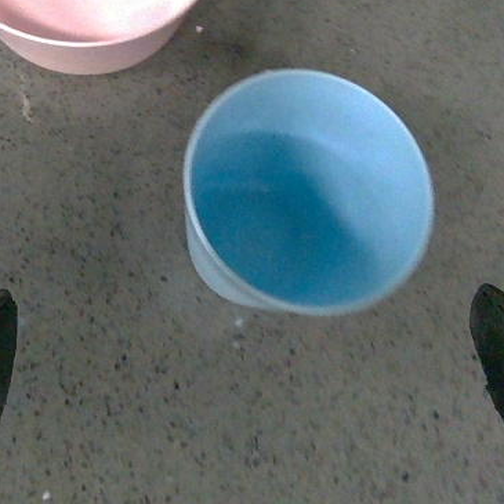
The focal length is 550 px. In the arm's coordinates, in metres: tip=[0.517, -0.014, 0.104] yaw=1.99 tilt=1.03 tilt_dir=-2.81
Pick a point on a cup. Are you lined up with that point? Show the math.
Cup: pixel (280, 249)
Going straight down, the gripper lands at: (164, 391)
Gap right in the picture ≈ 0.045 m
Gap up in the picture ≈ 0.057 m
Picture right, in the arm's axes = (cos(yaw), sin(yaw)) = (cos(1.99), sin(1.99)) = (-0.407, 0.913)
Picture up, in the arm's axes = (-sin(yaw), cos(yaw)) = (-0.913, -0.407)
Move = gap right × picture right + gap up × picture up = 0.045 × (-0.407, 0.913) + 0.057 × (-0.913, -0.407) = (-0.070, 0.018) m
Goal = tip + move = (0.517, -0.014) + (-0.070, 0.018) = (0.447, 0.004) m
Distance to move = √((-0.070)² + 0.018²) = 0.072 m
Lined up (within 0.02 m)? 0.072 ≥ 0.02, so no
